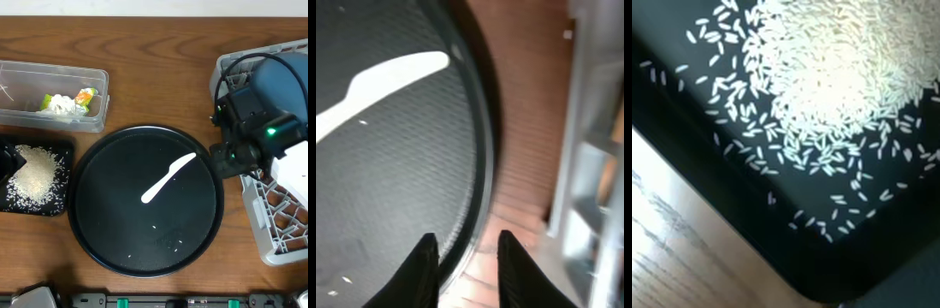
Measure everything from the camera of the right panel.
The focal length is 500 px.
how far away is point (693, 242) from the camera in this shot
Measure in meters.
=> 0.279
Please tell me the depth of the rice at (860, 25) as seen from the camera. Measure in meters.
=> 0.246
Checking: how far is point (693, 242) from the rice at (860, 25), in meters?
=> 0.145
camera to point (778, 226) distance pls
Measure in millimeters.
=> 277
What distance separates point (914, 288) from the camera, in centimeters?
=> 29.7
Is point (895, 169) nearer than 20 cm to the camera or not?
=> No
